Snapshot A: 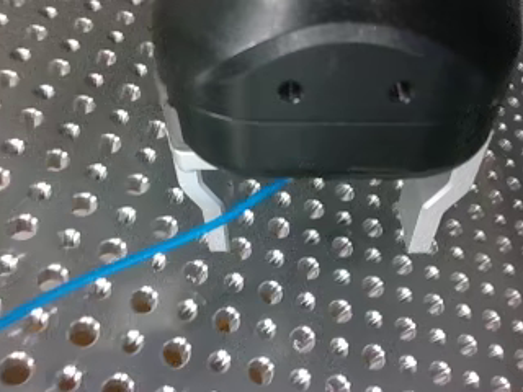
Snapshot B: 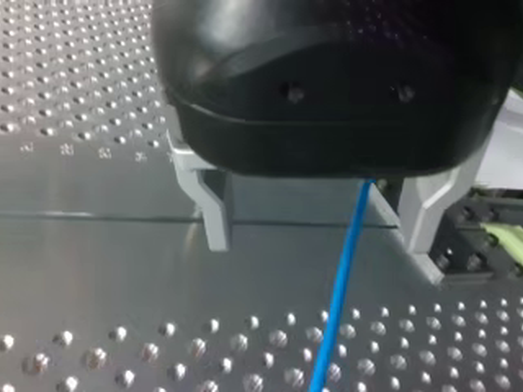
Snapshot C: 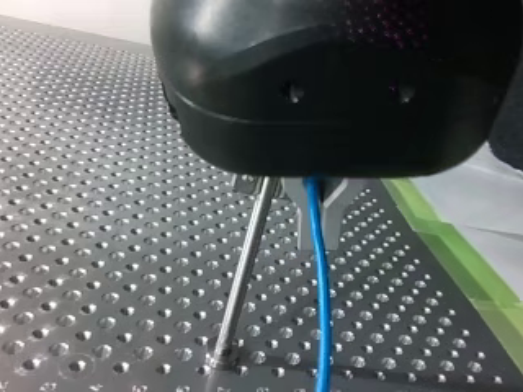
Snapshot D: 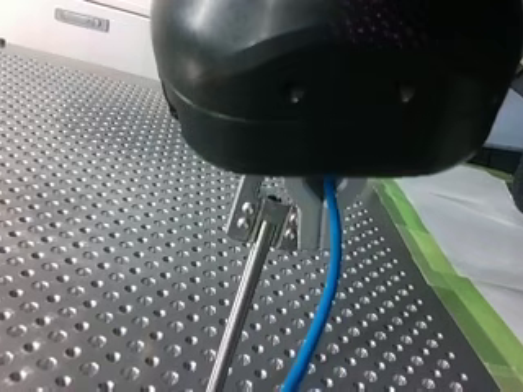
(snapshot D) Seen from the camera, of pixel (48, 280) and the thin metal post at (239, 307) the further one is pixel (48, 280).
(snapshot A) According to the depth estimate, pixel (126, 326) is 157 mm from the camera.
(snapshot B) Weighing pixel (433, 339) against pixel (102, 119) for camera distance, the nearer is pixel (433, 339).
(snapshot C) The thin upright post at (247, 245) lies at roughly 229 mm from the camera.
